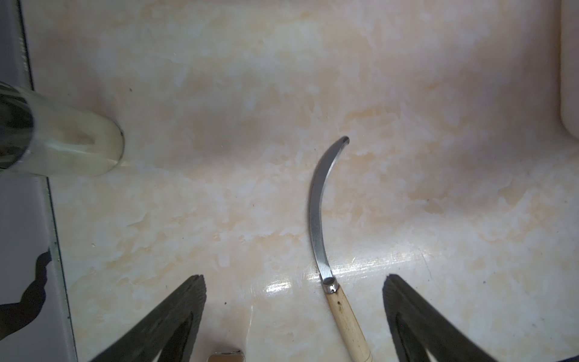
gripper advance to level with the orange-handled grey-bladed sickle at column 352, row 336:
5.9 cm
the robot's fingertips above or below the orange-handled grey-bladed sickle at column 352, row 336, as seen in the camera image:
above
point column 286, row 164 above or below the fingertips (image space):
above
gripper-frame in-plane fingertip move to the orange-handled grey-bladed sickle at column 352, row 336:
6.7 cm right; 16.0 cm down
